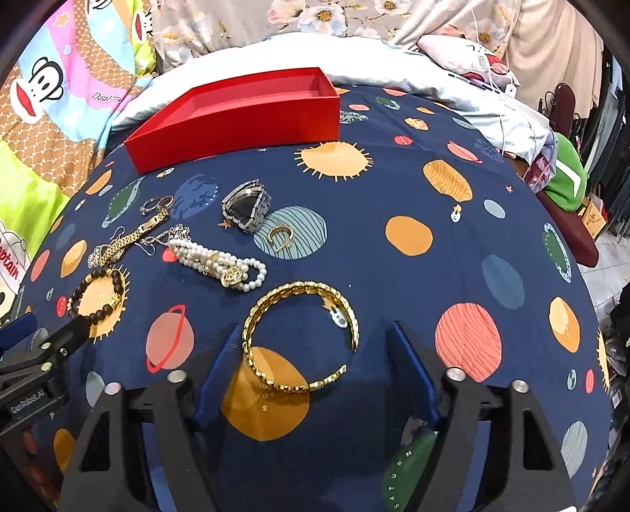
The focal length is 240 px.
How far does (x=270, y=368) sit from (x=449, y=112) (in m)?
0.476

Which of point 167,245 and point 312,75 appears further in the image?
point 312,75

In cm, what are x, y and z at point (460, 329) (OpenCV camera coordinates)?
(8.1, 3.6, 11.7)

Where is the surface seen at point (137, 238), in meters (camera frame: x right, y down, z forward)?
(-0.150, -0.023, 0.164)

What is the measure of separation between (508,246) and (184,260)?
0.243 meters

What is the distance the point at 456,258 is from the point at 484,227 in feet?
0.174

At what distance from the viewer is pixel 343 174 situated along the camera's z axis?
196mm

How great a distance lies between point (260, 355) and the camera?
0.116 m

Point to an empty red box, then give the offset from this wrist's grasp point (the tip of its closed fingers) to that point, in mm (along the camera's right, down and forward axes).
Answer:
(236, 122), offset (-78, -174, 68)

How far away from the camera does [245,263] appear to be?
14.5cm

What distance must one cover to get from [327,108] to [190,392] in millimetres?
236

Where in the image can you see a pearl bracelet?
[213, 262]

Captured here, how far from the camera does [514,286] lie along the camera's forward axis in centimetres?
13.0

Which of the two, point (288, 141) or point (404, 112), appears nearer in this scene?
point (288, 141)

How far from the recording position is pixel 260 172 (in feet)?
0.658

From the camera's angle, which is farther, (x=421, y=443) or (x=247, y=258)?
(x=247, y=258)

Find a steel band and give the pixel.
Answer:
(246, 209)

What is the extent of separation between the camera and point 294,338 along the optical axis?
121 mm

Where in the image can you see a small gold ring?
[280, 236]

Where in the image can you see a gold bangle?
(299, 288)

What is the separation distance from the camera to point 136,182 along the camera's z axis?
0.209 metres

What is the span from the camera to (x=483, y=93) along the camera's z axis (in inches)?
17.35
